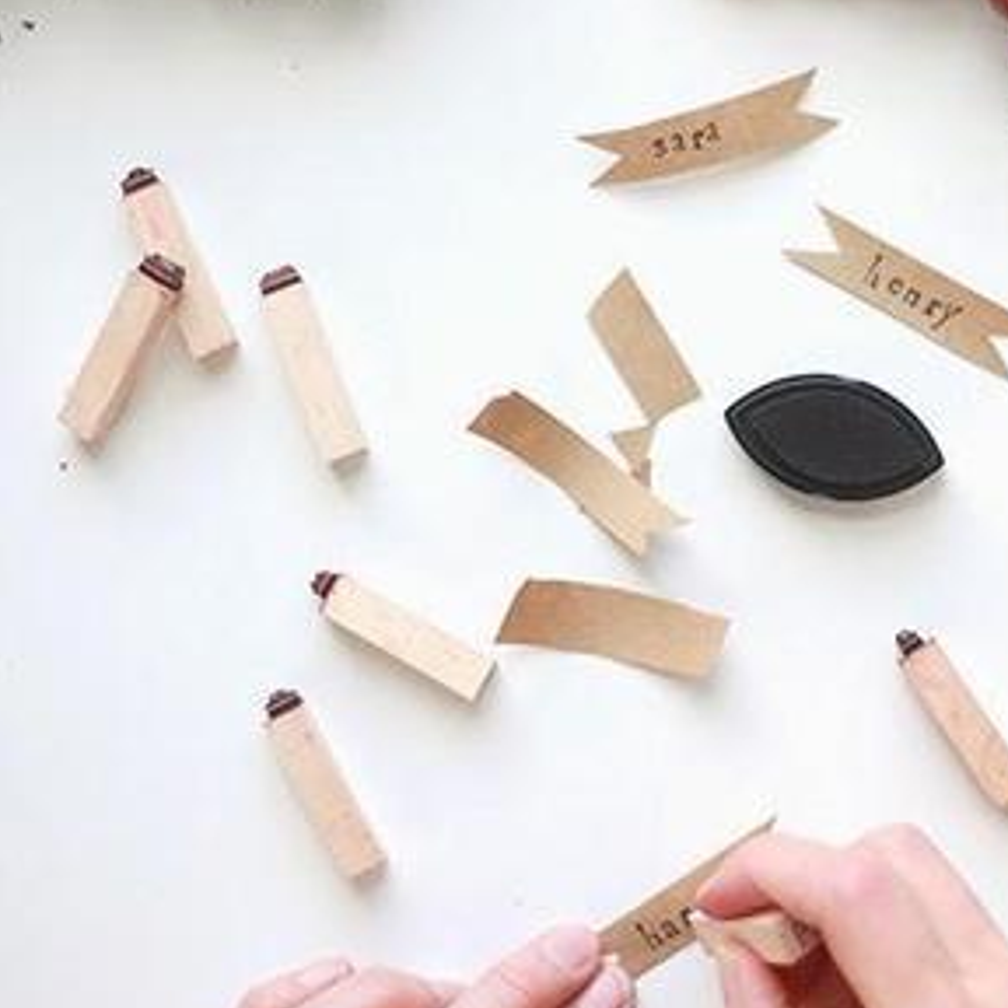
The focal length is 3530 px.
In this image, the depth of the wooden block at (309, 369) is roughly 847 mm.
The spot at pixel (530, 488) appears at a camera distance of 851 mm.
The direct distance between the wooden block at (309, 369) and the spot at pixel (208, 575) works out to 56 mm.
